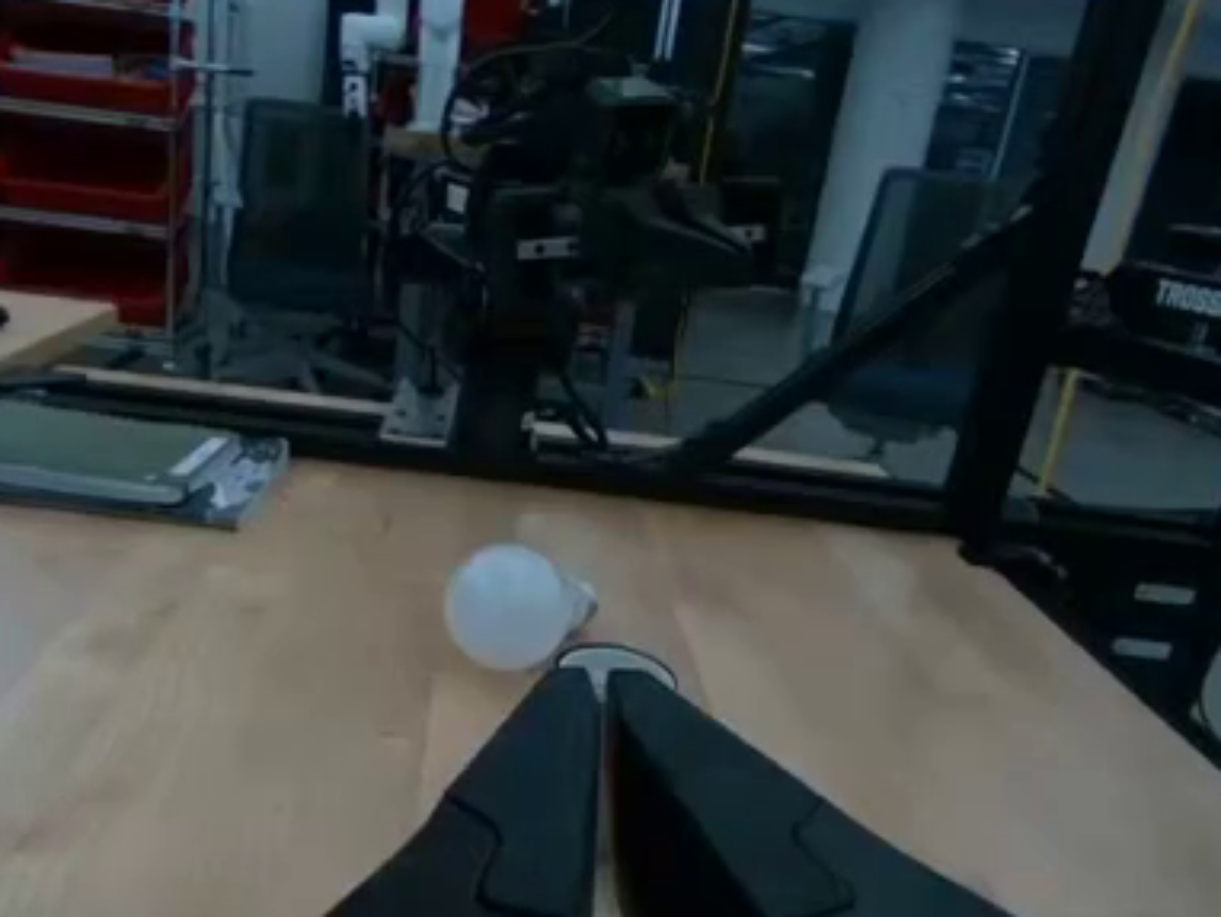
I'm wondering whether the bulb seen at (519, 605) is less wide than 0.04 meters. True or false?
False.
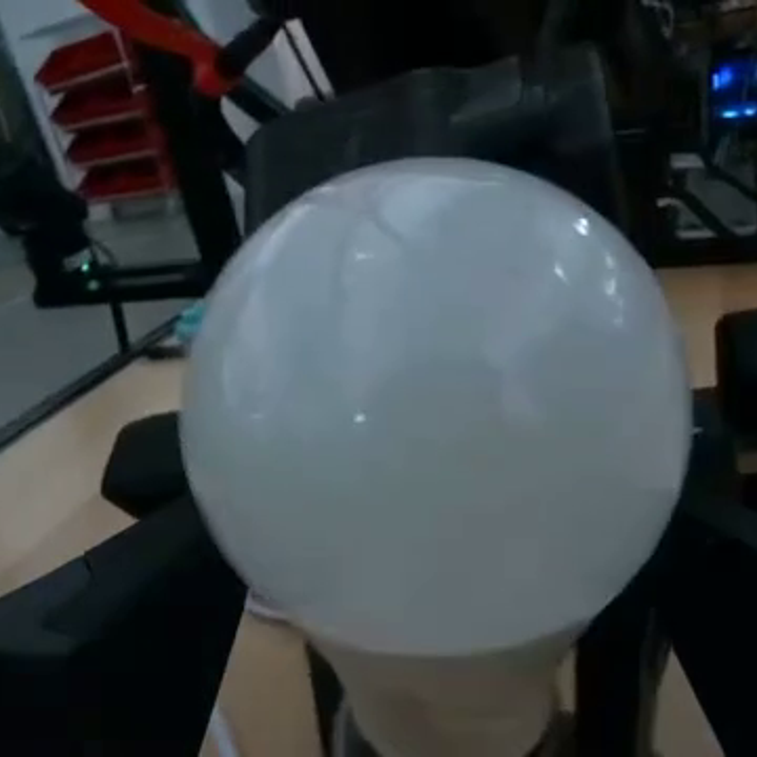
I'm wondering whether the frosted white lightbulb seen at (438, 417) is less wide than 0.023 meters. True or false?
False.
